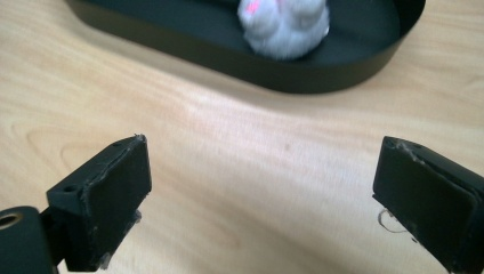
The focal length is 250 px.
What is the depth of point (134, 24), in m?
0.172
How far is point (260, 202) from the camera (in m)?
0.136
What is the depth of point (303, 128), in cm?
15.5
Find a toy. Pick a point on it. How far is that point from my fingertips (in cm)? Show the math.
Where the fingertips would meet: at (261, 151), depth ≈ 11.2 cm
Toy: at (283, 26), depth ≈ 14.6 cm
Ahead = object depth − fingertip depth = 14.6 − 11.2 = 3.4 cm
Right of the fingertips ≈ 1.6 cm
Down from the fingertips ≈ -7.1 cm
Straight-line distance = √(ahead² + right² + down²) = √(3.4² + 1.6² + (-7.1)²) = 8.0 cm
